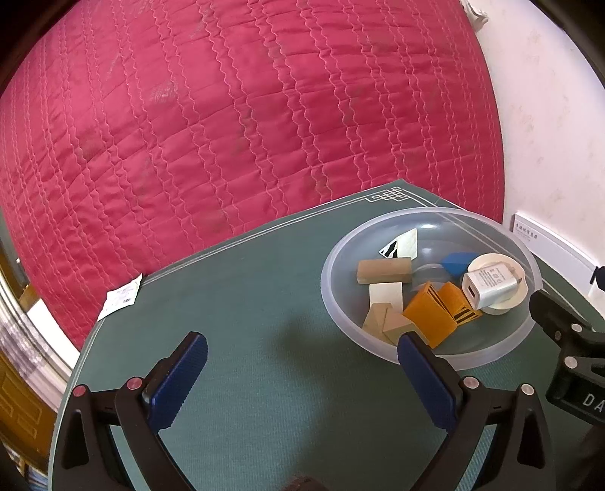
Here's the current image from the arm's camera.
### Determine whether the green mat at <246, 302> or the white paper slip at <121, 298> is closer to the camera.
the green mat

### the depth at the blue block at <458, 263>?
7.6 in

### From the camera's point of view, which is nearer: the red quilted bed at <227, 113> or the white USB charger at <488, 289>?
the white USB charger

